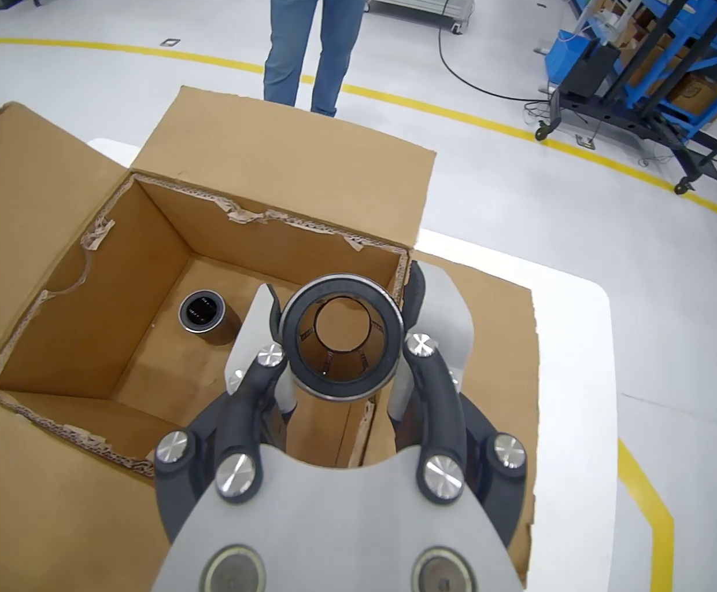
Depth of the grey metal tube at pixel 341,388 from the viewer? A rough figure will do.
104 millimeters.
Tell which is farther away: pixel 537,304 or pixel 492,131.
Pixel 492,131.
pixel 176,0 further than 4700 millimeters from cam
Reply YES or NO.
NO.
